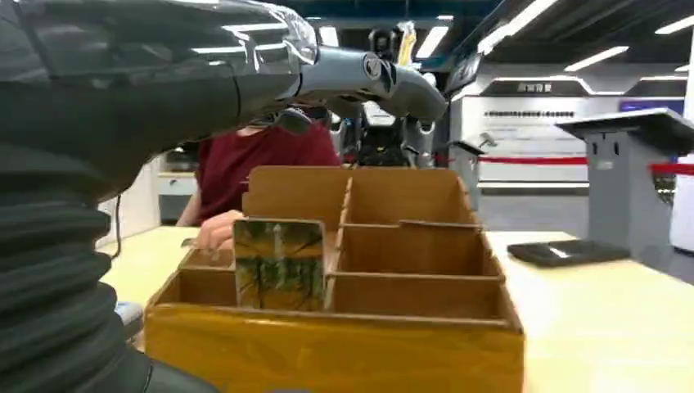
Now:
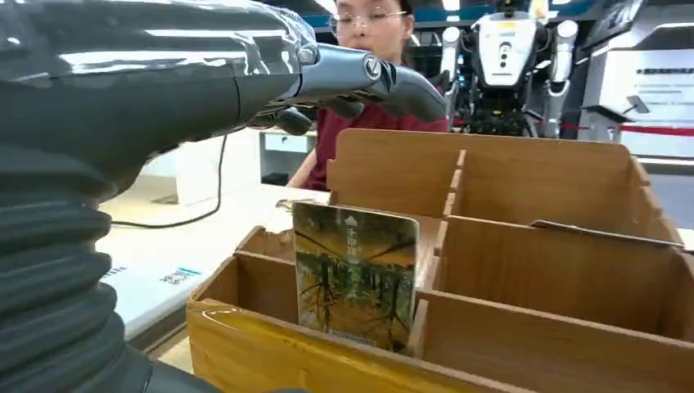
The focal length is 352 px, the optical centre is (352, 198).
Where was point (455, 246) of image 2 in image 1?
[349, 244]
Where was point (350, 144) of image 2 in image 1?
[262, 178]
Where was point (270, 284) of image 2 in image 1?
[210, 290]
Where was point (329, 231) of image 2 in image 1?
[260, 238]
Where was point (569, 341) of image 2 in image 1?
[421, 289]
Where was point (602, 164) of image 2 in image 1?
[442, 183]
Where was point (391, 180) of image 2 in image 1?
[297, 206]
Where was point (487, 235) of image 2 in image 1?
[370, 234]
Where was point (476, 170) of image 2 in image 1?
[361, 192]
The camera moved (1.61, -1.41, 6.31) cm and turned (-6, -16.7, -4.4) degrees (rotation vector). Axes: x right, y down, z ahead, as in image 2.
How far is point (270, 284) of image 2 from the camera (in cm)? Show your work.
Same point in image 1: (210, 290)
Lens distortion: small
Corrected for the turn = (210, 290) rotated by (6, 16.7, 4.4) degrees = (317, 240)
Disparity in x = 317 − 270 = 47 px
Pixels from centre = 317 − 352 = -35 px
Depth = (focal length × move right − pixels from centre × move ahead) / disparity = (352 × 1.61 − (-35) × 6.31) / 47 = (566.72 − (-220.85)) / 47 = 787.57 / 47 = 16.8 cm
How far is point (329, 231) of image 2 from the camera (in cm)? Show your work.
Same point in image 1: (260, 238)
Lens distortion: small
Corrected for the turn = (260, 238) rotated by (6, 16.7, 4.4) degrees = (364, 197)
Disparity in x = 364 − 329 = 35 px
Pixels from centre = 364 − 352 = 12 px
Depth = (focal length × move right − pixels from centre × move ahead) / disparity = (352 × 1.61 − 12 × 6.31) / 35 = (566.72 − 75.72) / 35 = 491 / 35 = 14.0 cm
